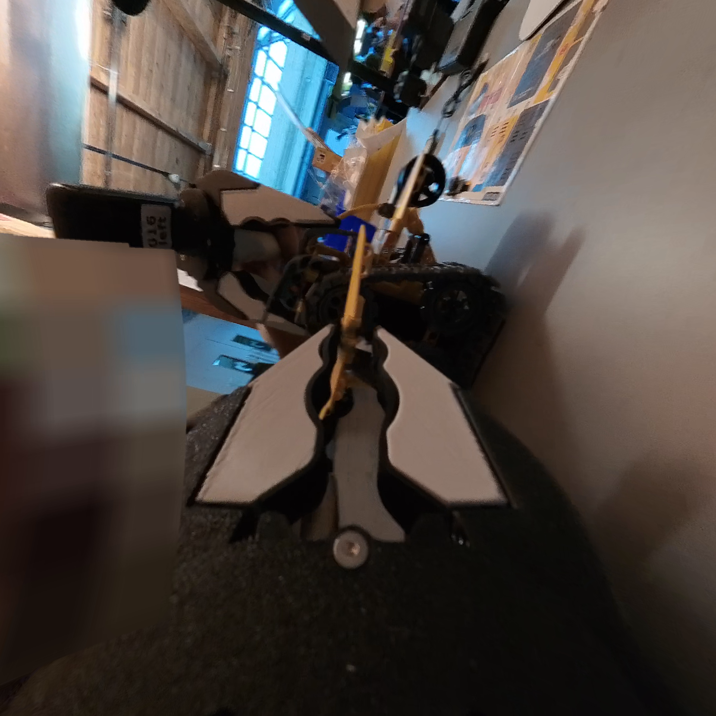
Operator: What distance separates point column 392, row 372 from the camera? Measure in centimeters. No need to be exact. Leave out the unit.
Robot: 10
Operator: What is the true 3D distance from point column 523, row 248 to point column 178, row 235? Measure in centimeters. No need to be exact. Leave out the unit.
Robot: 27
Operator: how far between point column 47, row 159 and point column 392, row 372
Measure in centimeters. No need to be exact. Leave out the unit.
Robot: 301
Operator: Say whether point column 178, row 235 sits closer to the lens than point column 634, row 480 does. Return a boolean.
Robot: False
